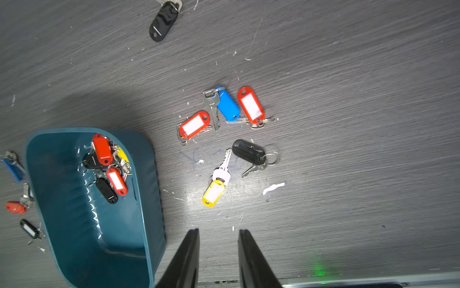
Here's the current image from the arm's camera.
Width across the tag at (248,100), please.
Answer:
about 2.2 centimetres
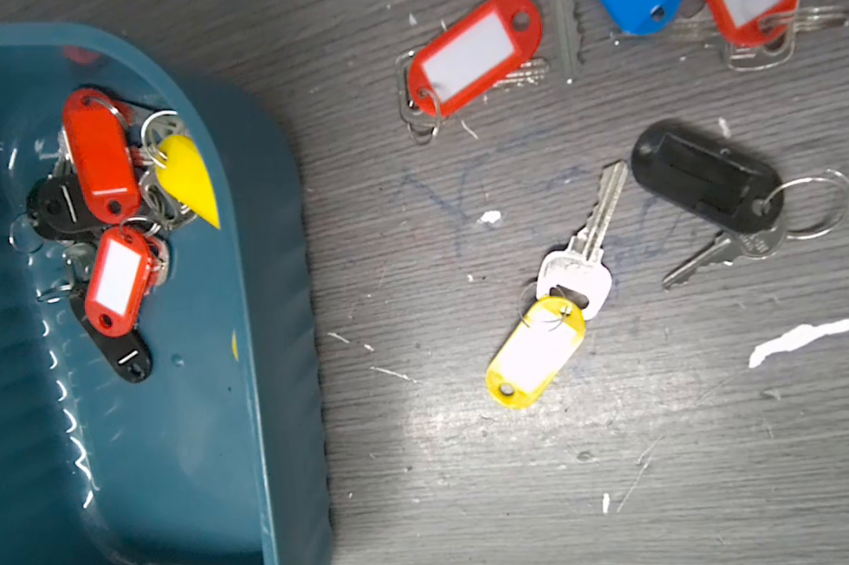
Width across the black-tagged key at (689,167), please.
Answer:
about 2.4 centimetres
